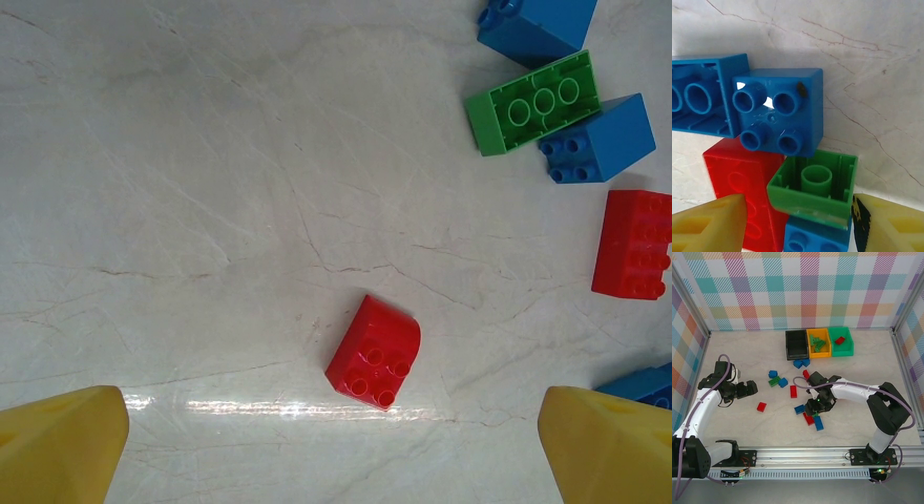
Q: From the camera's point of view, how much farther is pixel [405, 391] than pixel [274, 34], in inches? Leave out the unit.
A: 1.7
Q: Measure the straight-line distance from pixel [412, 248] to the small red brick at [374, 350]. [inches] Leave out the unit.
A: 2.3
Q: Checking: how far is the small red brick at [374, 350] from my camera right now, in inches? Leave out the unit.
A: 7.8
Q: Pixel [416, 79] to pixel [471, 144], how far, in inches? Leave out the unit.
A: 1.8
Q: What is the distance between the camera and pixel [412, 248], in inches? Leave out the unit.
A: 8.6
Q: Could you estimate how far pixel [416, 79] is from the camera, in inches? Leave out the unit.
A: 8.2
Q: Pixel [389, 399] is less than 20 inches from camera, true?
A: Yep.
